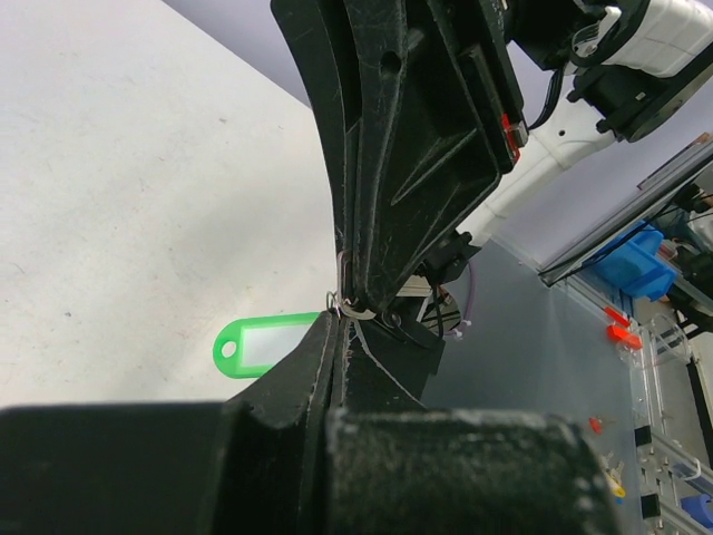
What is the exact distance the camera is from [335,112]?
0.518 feet

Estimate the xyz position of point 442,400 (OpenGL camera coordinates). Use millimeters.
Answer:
(117, -170, -579)

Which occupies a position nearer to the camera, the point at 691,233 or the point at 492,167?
the point at 492,167

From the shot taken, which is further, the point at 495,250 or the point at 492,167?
the point at 495,250

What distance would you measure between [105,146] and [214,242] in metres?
0.192

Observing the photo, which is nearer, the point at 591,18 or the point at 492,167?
the point at 492,167

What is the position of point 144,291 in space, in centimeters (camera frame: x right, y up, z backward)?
(-23.0, -2.1, -47.7)

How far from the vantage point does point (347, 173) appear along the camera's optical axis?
153 mm

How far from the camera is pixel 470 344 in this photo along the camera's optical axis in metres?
0.666

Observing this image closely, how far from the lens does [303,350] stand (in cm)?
10.7

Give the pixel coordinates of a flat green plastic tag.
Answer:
(262, 343)

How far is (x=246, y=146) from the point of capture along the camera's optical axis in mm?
685

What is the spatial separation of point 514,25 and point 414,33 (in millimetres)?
114

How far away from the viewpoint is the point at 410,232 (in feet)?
0.515

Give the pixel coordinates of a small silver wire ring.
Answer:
(350,304)

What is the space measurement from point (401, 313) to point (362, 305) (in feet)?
1.569

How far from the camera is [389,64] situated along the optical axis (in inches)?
5.58

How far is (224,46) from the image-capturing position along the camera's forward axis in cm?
85.1

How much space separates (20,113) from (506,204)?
601mm
